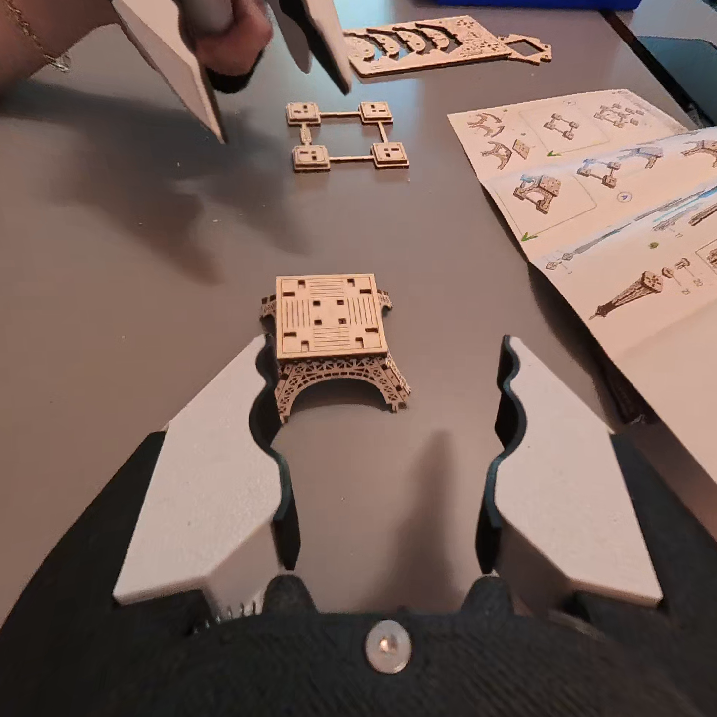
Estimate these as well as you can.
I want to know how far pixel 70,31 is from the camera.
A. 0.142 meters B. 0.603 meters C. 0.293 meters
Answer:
C
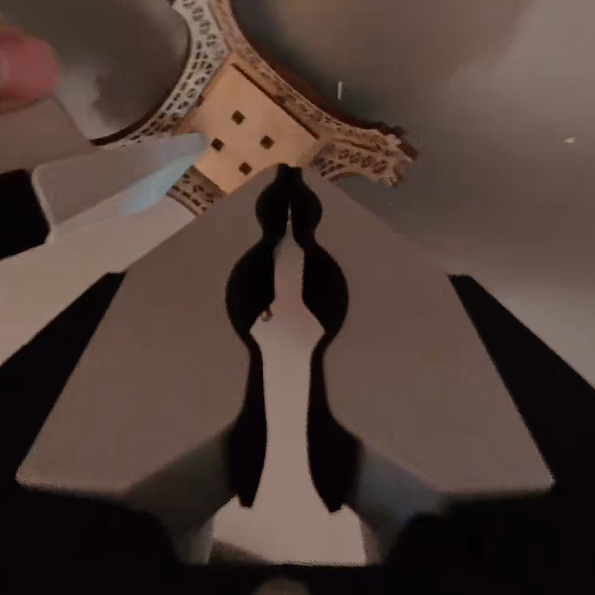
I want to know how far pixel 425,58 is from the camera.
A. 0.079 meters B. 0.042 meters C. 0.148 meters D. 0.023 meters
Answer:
C
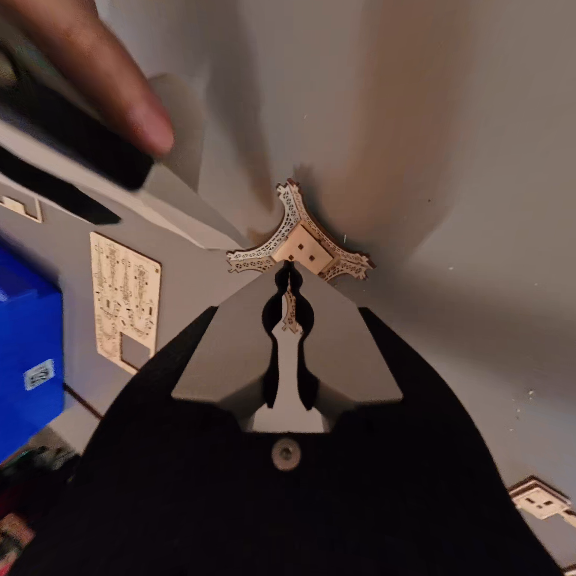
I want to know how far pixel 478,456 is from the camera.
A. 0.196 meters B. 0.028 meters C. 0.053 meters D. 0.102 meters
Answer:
C
